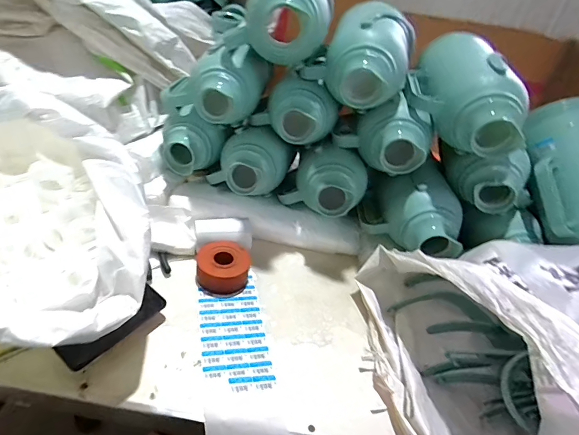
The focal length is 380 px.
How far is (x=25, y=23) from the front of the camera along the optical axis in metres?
0.82

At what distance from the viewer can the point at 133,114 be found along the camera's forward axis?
87.3 cm

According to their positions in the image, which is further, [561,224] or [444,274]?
[561,224]

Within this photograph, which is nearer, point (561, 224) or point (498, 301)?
point (498, 301)

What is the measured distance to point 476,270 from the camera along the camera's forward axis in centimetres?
53.9

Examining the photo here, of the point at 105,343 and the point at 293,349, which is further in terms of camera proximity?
the point at 293,349

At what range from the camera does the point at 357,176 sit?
769mm

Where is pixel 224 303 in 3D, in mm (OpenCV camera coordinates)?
(-116, 153, 670)

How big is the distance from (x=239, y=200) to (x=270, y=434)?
0.47 m

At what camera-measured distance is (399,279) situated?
795 millimetres

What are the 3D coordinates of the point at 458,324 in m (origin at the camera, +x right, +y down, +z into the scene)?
(0.287, 0.182, 0.675)

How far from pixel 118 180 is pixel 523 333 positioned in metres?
0.55

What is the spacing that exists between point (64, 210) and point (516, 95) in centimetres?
73.7

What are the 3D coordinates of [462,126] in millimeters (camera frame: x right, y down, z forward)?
(299, -158, 676)

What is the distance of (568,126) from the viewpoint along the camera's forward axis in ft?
2.67

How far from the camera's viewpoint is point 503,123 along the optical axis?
2.101ft

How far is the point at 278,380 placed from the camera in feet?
1.86

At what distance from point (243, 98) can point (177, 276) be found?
0.36 metres

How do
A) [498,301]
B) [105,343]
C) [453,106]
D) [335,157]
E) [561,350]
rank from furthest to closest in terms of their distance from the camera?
[335,157] → [453,106] → [105,343] → [498,301] → [561,350]

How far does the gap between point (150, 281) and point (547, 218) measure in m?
0.76

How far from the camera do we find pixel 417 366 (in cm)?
63.0

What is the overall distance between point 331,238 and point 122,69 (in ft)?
2.05

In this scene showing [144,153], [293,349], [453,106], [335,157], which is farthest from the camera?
[144,153]
